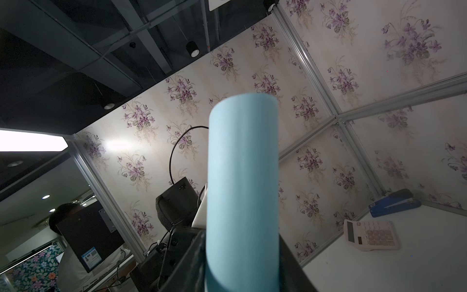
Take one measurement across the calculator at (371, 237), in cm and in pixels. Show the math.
True size ≈ 11.2 cm
Edge pixels: (371, 250), (372, 220)
Apparent size = √((372 − 371)² + (250 − 220)²) = 30 px
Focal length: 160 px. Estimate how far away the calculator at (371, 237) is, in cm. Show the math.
Distance from the camera = focal length × true size ÷ apparent size = 160 × 11.2 ÷ 30 = 59.7 cm
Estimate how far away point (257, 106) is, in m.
0.072
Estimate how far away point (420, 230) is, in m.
0.526
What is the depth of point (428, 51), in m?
0.422
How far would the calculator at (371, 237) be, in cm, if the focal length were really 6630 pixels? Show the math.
Distance from the camera = focal length × true size ÷ apparent size = 6630 × 11.2 ÷ 30 = 2475.2 cm
